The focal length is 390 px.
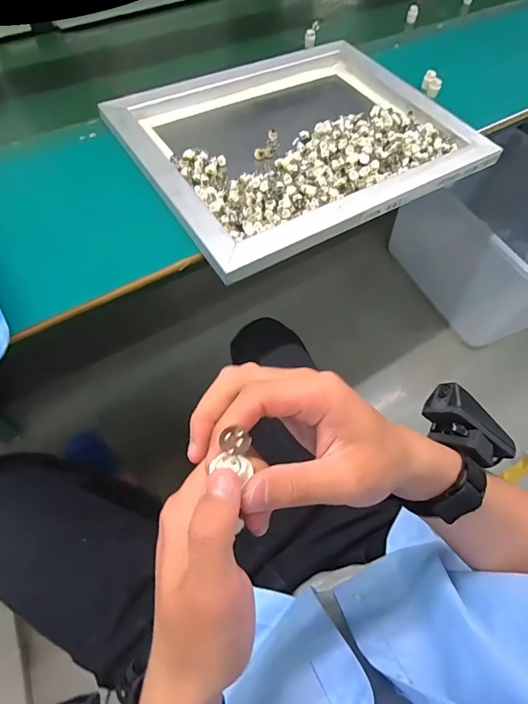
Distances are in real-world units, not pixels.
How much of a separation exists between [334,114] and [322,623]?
751 millimetres

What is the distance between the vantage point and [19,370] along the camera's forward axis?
3.472 feet

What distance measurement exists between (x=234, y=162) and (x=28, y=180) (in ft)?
1.01

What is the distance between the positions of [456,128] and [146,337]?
95.8cm

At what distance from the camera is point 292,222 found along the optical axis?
53.4cm

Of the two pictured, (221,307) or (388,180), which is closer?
(388,180)

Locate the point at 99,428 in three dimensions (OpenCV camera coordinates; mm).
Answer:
(-504, 233, 1197)

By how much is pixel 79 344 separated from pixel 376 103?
0.96 m

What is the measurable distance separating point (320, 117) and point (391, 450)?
2.151 ft

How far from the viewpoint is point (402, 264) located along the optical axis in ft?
4.80

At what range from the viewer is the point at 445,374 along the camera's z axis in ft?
4.25

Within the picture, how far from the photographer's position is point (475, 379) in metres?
1.33

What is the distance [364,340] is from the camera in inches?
51.04

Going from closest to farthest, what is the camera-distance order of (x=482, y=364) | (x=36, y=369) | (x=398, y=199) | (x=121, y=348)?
(x=398, y=199)
(x=36, y=369)
(x=121, y=348)
(x=482, y=364)

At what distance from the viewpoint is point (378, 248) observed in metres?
1.30

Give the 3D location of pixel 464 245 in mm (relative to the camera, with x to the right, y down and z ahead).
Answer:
(620, -330, 1213)

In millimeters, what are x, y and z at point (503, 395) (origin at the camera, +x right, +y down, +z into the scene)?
(799, 146, 1306)

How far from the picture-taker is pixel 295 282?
1.27 m

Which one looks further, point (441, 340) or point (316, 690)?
point (441, 340)

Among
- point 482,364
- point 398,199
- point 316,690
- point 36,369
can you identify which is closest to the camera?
point 316,690

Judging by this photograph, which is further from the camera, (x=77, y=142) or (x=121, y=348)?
(x=121, y=348)

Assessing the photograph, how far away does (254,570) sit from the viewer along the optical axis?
449 millimetres

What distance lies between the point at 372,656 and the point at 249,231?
46.7 cm
